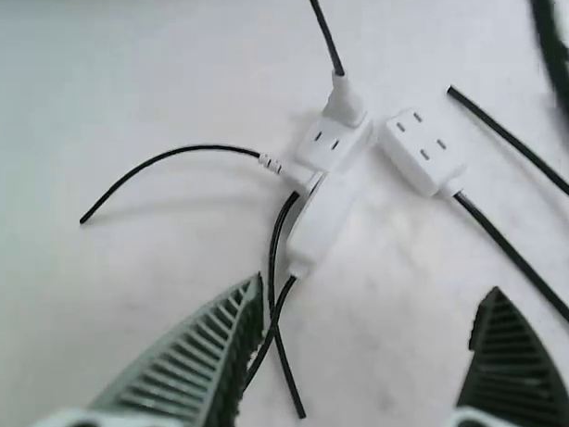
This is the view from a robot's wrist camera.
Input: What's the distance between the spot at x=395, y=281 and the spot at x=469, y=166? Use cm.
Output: 7.0 cm
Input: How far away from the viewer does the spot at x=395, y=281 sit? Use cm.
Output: 20.0 cm
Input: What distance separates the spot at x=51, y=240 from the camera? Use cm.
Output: 22.6 cm
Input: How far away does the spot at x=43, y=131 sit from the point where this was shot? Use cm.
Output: 24.9 cm
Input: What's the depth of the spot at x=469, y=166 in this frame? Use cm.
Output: 21.4 cm
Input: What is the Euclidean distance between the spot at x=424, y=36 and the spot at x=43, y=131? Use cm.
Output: 22.8 cm
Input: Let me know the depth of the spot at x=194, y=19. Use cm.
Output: 25.8 cm
